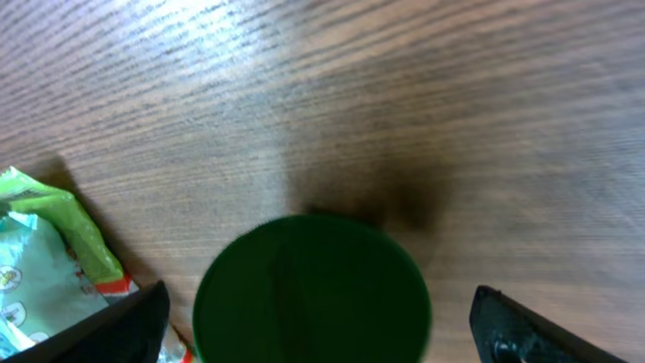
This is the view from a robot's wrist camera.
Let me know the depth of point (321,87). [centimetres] 9.3
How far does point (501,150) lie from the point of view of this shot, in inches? 3.5
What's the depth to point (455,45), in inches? 3.1
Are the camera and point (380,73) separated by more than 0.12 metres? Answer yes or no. no
